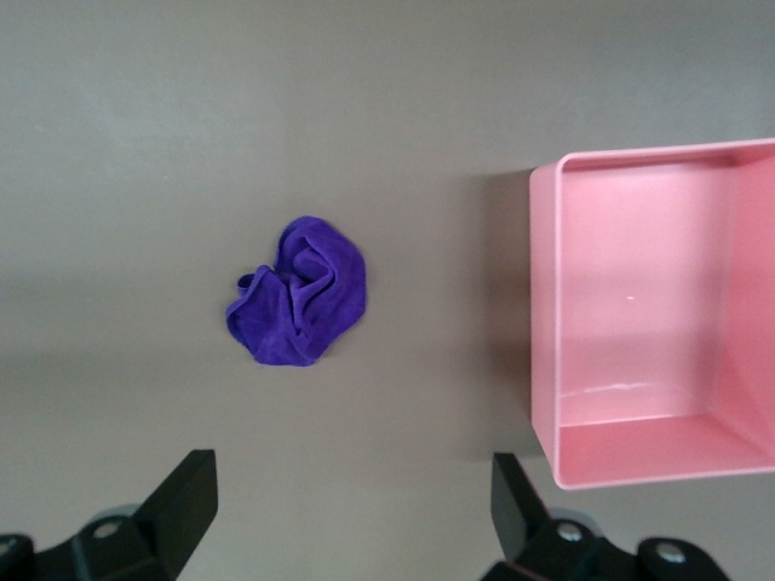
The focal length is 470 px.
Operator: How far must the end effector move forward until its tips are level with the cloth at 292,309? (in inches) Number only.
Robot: 12.5
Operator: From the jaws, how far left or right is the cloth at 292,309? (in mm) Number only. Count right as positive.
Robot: -86
